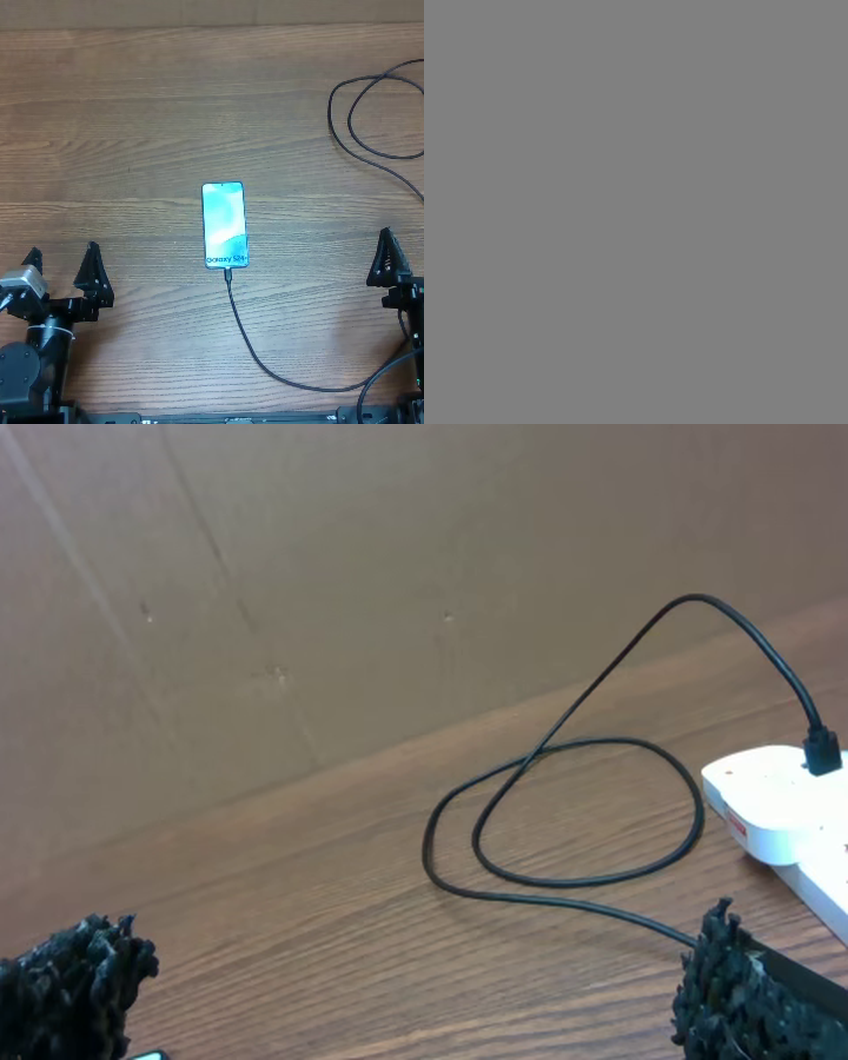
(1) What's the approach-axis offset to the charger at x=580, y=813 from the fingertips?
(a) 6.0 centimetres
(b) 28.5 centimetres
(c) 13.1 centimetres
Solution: b
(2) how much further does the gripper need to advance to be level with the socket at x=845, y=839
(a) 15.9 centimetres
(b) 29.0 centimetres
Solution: a
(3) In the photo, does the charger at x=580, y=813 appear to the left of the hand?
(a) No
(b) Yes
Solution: a
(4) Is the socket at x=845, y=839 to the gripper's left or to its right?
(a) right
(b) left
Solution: a
